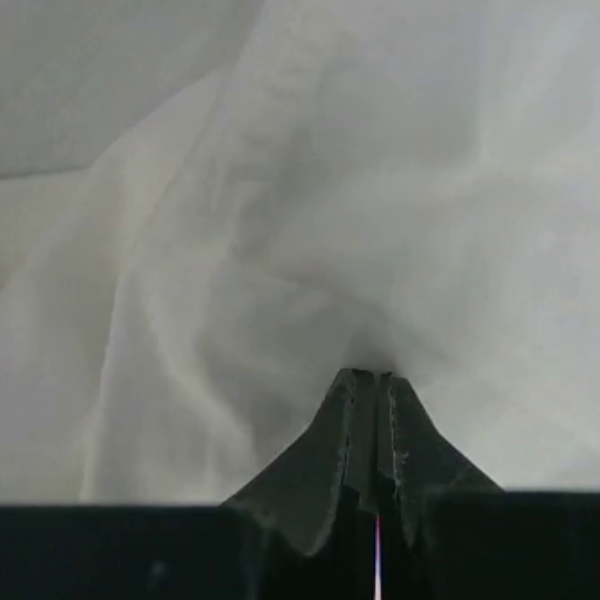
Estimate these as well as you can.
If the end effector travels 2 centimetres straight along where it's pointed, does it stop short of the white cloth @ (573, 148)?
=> yep
